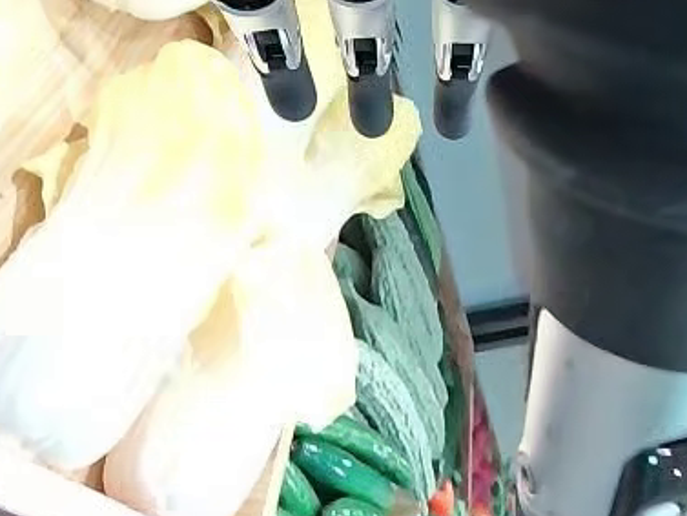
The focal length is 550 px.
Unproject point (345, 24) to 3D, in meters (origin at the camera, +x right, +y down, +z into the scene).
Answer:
(0.001, -0.068, 0.164)

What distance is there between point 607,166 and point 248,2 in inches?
4.38

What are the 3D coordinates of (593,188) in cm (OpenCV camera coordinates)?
(2.8, -0.8, 5.9)

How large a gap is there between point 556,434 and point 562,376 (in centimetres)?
1.5

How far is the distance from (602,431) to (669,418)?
1.1 cm

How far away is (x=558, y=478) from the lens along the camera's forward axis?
99 millimetres

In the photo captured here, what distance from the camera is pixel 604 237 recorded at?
0.211ft

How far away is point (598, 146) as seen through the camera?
56 mm

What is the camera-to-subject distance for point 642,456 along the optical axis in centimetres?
8.5

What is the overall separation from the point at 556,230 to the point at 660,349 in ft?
0.07

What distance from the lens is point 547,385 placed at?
3.52 inches

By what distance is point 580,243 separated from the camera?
0.221 feet

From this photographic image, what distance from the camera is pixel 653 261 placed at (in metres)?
0.06

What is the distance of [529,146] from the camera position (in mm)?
62

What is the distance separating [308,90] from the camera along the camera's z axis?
189 mm

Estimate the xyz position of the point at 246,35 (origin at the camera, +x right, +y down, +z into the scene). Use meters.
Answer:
(-0.025, -0.061, 0.157)
